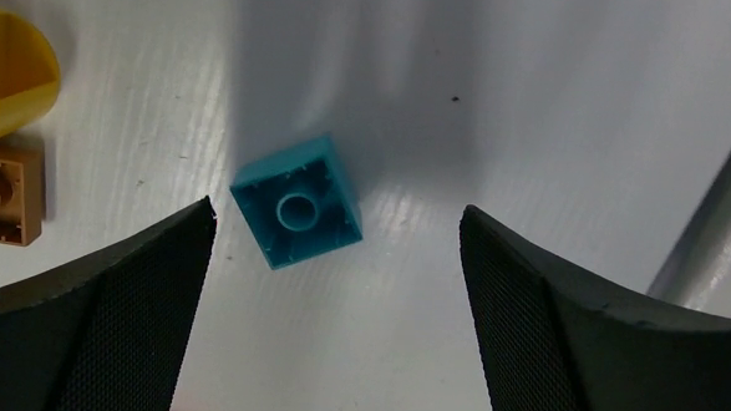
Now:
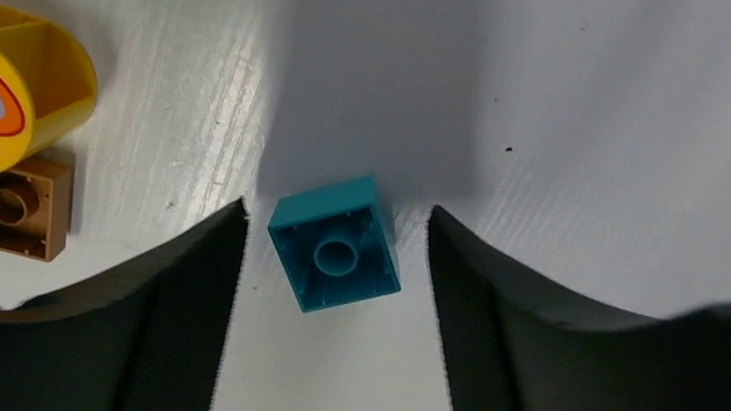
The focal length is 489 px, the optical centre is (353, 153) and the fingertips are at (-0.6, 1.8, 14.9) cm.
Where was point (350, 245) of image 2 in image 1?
[310, 199]
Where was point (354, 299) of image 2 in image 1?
[319, 252]
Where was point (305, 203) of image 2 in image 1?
[266, 164]
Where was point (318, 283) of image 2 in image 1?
[285, 240]
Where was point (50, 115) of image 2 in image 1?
[13, 96]
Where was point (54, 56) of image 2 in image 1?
[15, 44]
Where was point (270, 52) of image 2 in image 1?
[222, 24]
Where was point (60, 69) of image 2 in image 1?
[21, 55]
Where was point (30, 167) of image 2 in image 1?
[0, 154]
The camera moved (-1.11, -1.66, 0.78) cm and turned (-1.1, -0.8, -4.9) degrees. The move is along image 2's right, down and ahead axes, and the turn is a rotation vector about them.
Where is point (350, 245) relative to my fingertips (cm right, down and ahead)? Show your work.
Same point in image 1: (310, 199)
Lens distortion: small
Corrected for the turn = (310, 199) rotated by (1.1, 0.8, 4.9) degrees = (314, 186)
Disparity in y = 186 − 245 = -59 px
Pixels from centre = 186 − 153 = 33 px
Depth = (focal length × move down − pixels from centre × move ahead) / disparity = (489 × (-1.66) − 33 × 0.78) / (-59) = (-811.74 − 25.74) / (-59) = -837.48 / (-59) = 14.2 cm
Right of the camera = (x − centre x) × depth / focal length = (350 − 353) × 14.2 / 489 = -0.1 cm
Down from the camera = (y − centre y) × depth / focal length = (245 − 153) × 14.2 / 489 = 2.7 cm
Offset = (right, down, depth) − fingertips = (-0.1, 2.7, 14.2) − (-0.6, 1.8, 14.9) = (0.5, 0.9, -0.7) cm
Between the fingers? yes
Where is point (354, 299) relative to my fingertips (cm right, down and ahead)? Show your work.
Same point in image 1: (319, 252)
Lens distortion: small
Corrected for the turn = (319, 252) rotated by (1.1, 0.8, 4.9) degrees = (318, 239)
Disparity in y = 239 − 299 = -60 px
Pixels from centre = 239 − 153 = 86 px
Depth = (focal length × move down − pixels from centre × move ahead) / disparity = (489 × (-1.66) − 86 × 0.78) / (-60) = (-811.74 − 67.08) / (-60) = -878.82 / (-60) = 14.6 cm
Right of the camera = (x − centre x) × depth / focal length = (354 − 353) × 14.6 / 489 = 0.0 cm
Down from the camera = (y − centre y) × depth / focal length = (299 − 153) × 14.6 / 489 = 4.4 cm
Offset = (right, down, depth) − fingertips = (0.0, 4.4, 14.6) − (-0.6, 1.8, 14.9) = (0.6, 2.6, -0.3) cm
Between the fingers? maybe
